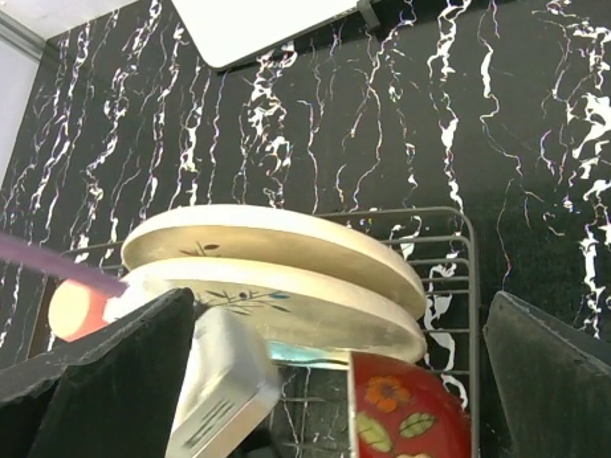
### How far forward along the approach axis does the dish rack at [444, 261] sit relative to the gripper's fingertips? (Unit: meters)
The dish rack at [444, 261] is 0.18 meters ahead.

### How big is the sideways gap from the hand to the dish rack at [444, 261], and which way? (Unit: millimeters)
Just about 89 millimeters to the right.

